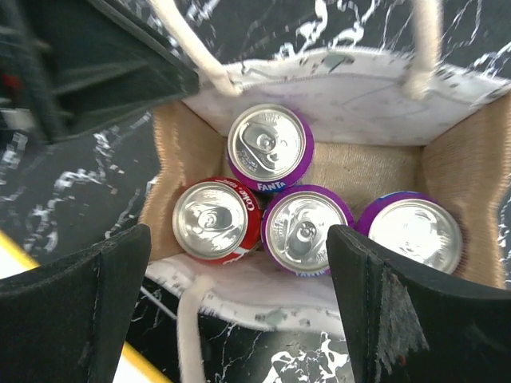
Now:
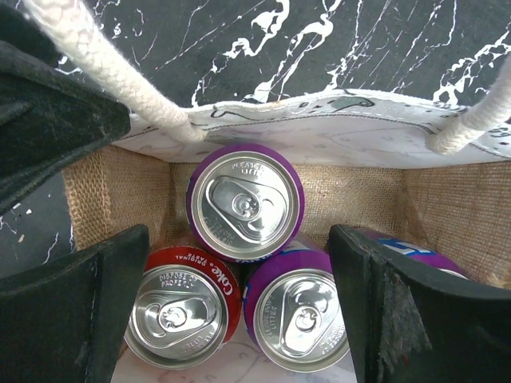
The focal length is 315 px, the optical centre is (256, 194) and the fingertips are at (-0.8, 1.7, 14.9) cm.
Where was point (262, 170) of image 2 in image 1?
[280, 120]
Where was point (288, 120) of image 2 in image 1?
[298, 80]
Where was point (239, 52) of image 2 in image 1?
[284, 54]
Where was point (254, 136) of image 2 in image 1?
[280, 101]
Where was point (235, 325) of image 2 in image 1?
[254, 236]
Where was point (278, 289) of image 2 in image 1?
[286, 206]
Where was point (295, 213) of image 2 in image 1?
[302, 151]
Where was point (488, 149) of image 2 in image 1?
[450, 96]
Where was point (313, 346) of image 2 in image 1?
[310, 254]
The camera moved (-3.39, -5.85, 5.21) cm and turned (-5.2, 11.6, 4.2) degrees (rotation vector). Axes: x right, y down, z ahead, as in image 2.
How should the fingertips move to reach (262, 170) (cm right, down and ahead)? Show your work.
In image 1: (280, 120)
Lens distortion: small
Corrected for the turn = (280, 120) rotated by (5.2, -11.6, -4.2) degrees = (209, 89)
Parallax in y = 89 − 170 = -81 px
Pixels from centre = 89 − 194 = -105 px
Depth = (focal length × move down − pixels from centre × move ahead) / parallax = (315 × (-5.85) − (-105) × 5.21) / (-81) = (-1842.75 − (-547.05)) / (-81) = -1295.7 / (-81) = 16.0 cm
Right of the camera = (x − centre x) × depth / focal length = (262 − 256) × 16.0 / 315 = 0.3 cm
Down from the camera = (y − centre y) × depth / focal length = (170 − 194) × 16.0 / 315 = -1.2 cm
From the fingertips = (right, down, depth) − fingertips = (0.3, -1.2, 16.0) − (-0.8, 1.7, 14.9) = (1.1, -2.9, 1.1) cm
Between the fingers? no
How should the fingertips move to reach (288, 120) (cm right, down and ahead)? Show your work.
In image 1: (298, 80)
Lens distortion: small
Corrected for the turn = (298, 80) rotated by (5.2, -11.6, -4.2) degrees = (225, 46)
Parallax in y = 46 − 120 = -74 px
Pixels from centre = 46 − 194 = -148 px
Depth = (focal length × move down − pixels from centre × move ahead) / parallax = (315 × (-5.85) − (-148) × 5.21) / (-74) = (-1842.75 − (-771.08)) / (-74) = -1071.67 / (-74) = 14.5 cm
Right of the camera = (x − centre x) × depth / focal length = (288 − 256) × 14.5 / 315 = 1.5 cm
Down from the camera = (y − centre y) × depth / focal length = (120 − 194) × 14.5 / 315 = -3.4 cm
From the fingertips = (right, down, depth) − fingertips = (1.5, -3.4, 14.5) − (-0.8, 1.7, 14.9) = (2.3, -5.1, -0.4) cm
Between the fingers? no
